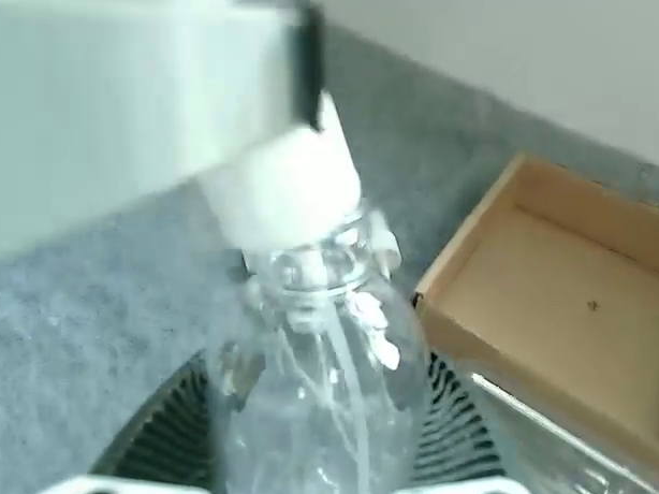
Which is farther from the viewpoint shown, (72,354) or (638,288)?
(638,288)

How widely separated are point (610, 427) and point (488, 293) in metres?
0.10

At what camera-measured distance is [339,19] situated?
1.737 feet

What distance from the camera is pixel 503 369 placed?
222mm

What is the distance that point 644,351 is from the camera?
269 millimetres

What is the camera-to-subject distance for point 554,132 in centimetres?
41.6

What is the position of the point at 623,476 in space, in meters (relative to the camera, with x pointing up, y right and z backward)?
(-0.106, 0.136, -0.220)

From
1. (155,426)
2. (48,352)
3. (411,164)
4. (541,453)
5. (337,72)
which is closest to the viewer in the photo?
(155,426)

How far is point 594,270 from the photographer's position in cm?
30.8

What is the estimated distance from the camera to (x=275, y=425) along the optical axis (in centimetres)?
9.3

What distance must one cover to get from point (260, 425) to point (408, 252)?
22.9 centimetres

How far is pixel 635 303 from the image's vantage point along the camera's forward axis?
29.2 cm

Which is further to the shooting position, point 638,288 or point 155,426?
point 638,288

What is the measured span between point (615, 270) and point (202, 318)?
25.8 centimetres

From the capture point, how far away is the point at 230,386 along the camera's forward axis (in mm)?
98

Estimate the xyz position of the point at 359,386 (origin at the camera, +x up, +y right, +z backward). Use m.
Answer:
(-0.027, 0.006, -0.093)

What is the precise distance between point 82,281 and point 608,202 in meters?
0.32

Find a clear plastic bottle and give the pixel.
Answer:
(316,356)
